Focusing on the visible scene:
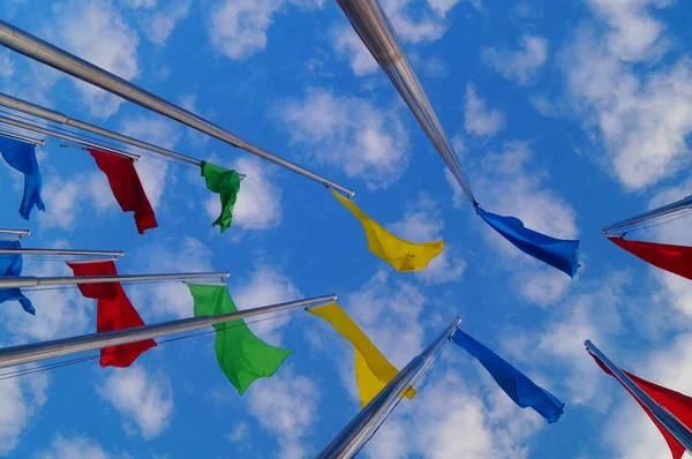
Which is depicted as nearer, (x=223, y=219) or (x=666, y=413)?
(x=666, y=413)

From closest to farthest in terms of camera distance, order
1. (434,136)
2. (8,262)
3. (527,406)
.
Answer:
(434,136), (527,406), (8,262)

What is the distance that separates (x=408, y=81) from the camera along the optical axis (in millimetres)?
6324

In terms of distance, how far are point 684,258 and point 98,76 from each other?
1256 centimetres

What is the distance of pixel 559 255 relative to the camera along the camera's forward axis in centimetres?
1054

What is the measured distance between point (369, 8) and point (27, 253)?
12626 mm

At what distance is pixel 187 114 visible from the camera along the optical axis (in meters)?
9.27

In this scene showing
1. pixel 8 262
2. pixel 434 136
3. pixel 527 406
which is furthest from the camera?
pixel 8 262

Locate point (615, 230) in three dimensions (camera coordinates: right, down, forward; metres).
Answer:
(7.86, 0.02, 13.42)

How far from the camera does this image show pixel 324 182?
15562 mm

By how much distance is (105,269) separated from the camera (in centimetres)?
1409

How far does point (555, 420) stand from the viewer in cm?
1052

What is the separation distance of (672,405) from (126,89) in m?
13.4

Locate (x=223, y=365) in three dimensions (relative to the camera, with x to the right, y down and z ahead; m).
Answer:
(-3.06, 3.38, 11.46)

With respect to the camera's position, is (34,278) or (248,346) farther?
(248,346)

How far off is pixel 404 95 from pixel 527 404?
308 inches

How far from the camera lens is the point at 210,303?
13.2 metres

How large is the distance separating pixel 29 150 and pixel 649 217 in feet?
53.9

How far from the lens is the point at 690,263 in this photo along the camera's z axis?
10.5m

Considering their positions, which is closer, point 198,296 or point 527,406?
point 527,406

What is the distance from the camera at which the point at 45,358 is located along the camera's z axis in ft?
22.0

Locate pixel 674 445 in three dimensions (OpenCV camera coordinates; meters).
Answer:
(7.24, 4.77, 10.15)

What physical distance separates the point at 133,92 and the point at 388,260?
24.8 ft
